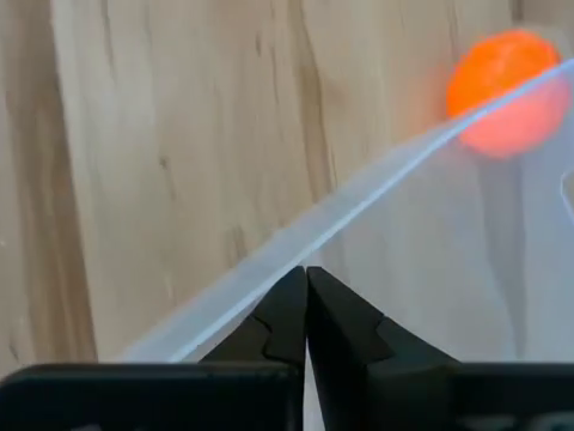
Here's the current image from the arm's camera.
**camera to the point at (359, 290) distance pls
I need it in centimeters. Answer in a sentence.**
It's 16.6 cm away.

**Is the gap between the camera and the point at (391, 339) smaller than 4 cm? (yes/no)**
No

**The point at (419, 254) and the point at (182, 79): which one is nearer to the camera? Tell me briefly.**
Going with the point at (182, 79).

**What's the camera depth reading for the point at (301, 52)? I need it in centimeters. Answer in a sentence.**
The depth is 16.2 cm.

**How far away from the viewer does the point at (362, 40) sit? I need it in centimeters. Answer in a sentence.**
The depth is 17.3 cm.

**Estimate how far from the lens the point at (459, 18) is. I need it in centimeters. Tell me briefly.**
About 19.5 cm from the camera.

